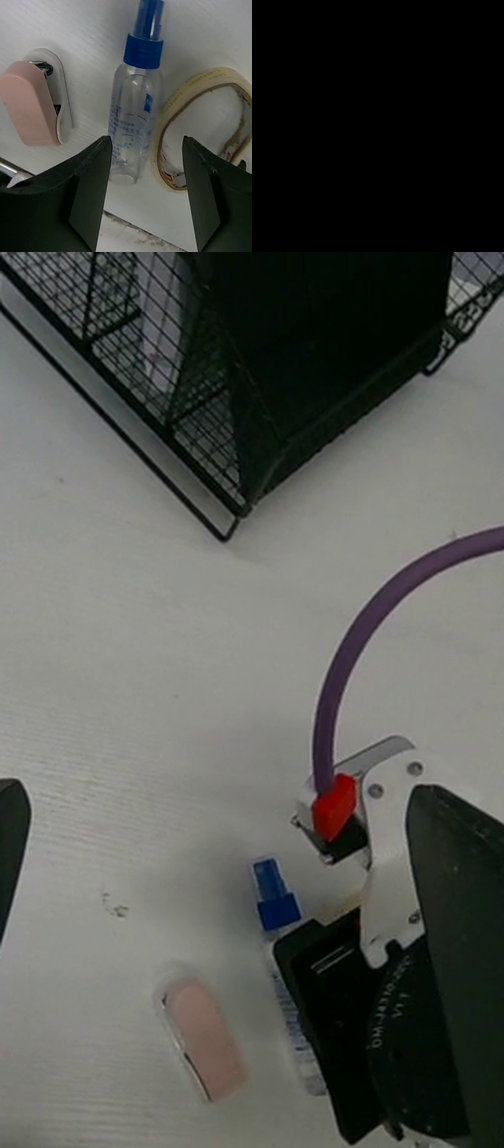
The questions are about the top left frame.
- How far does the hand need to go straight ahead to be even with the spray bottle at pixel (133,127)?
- It's 1.1 cm.
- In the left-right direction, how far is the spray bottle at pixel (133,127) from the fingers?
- Probably 0.8 cm to the left.
